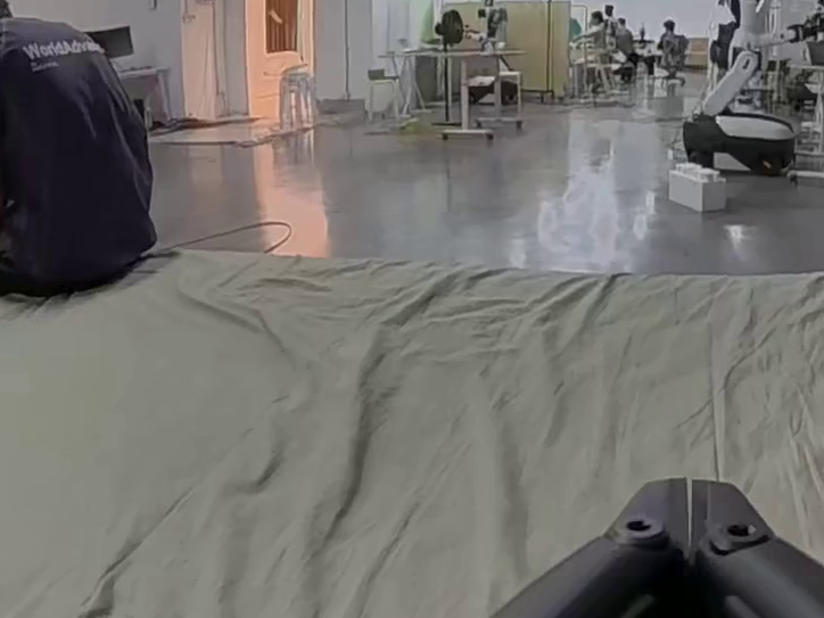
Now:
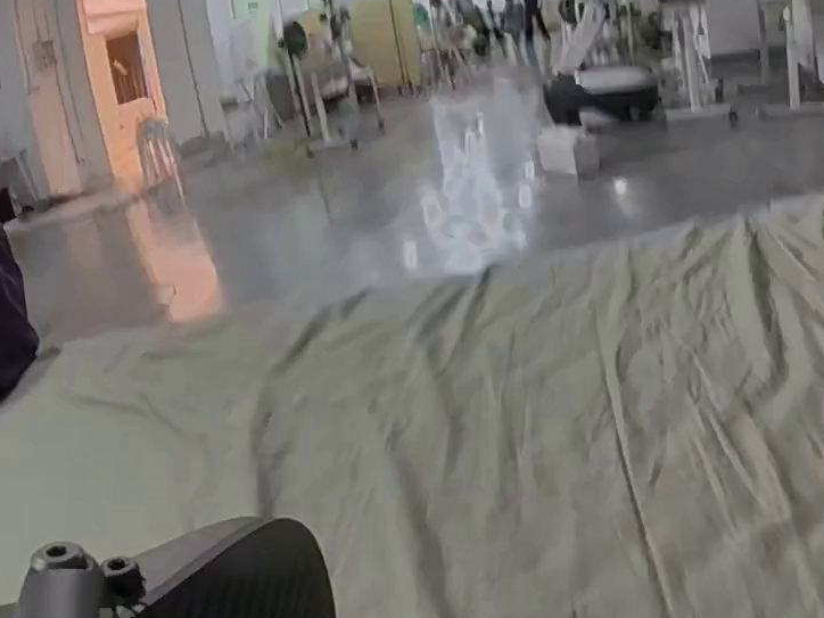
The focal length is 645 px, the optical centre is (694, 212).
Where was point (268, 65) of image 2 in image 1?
[420, 46]
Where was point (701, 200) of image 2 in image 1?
[818, 259]
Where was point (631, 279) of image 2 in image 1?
[750, 312]
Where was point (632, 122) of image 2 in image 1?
[763, 173]
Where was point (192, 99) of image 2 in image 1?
[341, 61]
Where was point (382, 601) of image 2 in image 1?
[461, 544]
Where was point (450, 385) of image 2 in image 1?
[562, 370]
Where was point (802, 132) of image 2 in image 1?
out of view
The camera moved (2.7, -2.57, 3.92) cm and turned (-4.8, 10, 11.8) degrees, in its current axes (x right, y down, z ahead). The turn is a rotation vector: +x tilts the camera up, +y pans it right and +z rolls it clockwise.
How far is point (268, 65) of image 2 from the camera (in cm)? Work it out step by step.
Match in image 1: (420, 46)
Lens distortion: too large to triangulate
Depth by eye ≈ 576.2 cm
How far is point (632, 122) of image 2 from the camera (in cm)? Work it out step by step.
Match in image 1: (763, 173)
Lens distortion: small
Corrected for the turn = (763, 173) rotated by (4.8, -10, -11.8) degrees = (636, 117)
Shift in y = 117 − 122 = -5 px, too small to triangulate
Depth by eye ≈ 402.3 cm
